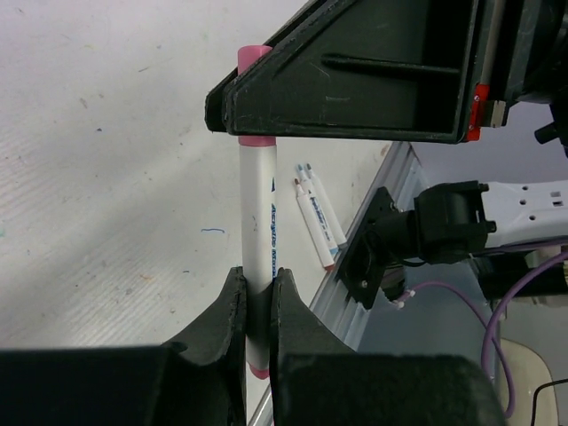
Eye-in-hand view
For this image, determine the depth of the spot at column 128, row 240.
24.3 centimeters
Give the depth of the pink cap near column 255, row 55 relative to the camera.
10.4 centimeters
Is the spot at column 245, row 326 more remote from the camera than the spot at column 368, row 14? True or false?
false
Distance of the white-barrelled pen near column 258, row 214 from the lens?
11.3 centimeters
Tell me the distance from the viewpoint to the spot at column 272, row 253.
12.1 centimeters
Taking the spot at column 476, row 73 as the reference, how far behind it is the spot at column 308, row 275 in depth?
26.0 centimeters
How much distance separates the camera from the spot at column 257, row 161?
10.9 centimeters
